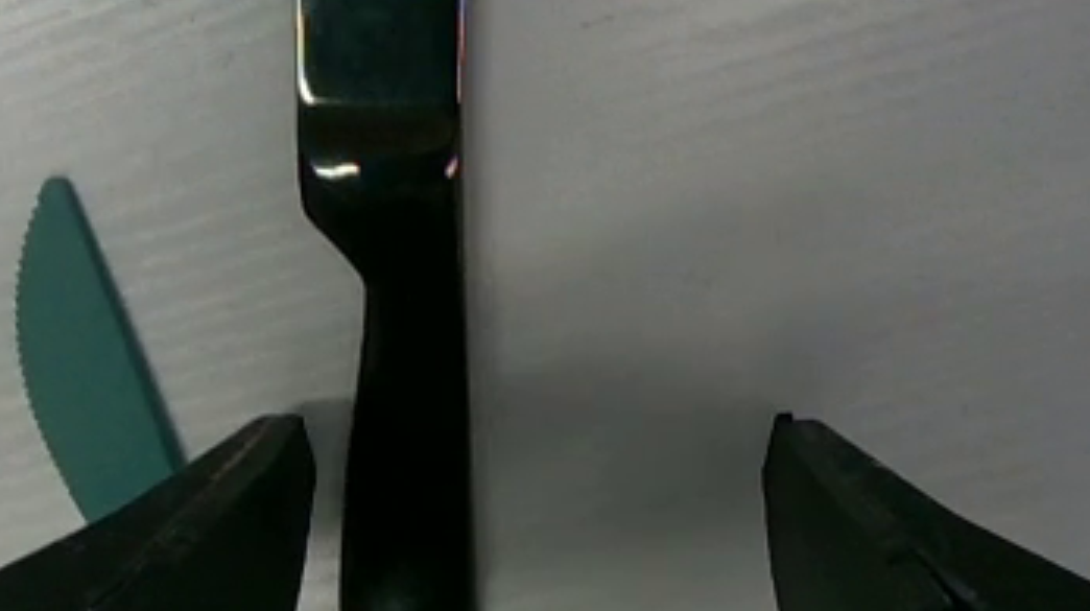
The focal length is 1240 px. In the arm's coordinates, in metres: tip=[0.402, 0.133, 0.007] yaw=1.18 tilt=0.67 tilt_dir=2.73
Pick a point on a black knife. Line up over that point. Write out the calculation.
Black knife: at (393, 155)
Going straight down, the gripper lands at: (531, 440)
Gap right in the image: about -0.016 m
Gap up in the image: about 0.036 m
Image right, in the arm's axes = (cos(yaw), sin(yaw)) = (cos(1.18), sin(1.18)) = (0.381, 0.925)
Image up, in the arm's axes = (-sin(yaw), cos(yaw)) = (-0.925, 0.381)
Move = gap right * image right + gap up * image up = -0.016 * (0.381, 0.925) + 0.036 * (-0.925, 0.381) = (-0.039, -0.001) m
Goal = tip + move = (0.402, 0.133) + (-0.039, -0.001) = (0.363, 0.132) m
Length of the move = sqrt((-0.039)^2 + (-0.001)^2) = 0.039 m
Lined up to begin with (within 0.02 m)? 0.039 >= 0.02, so no
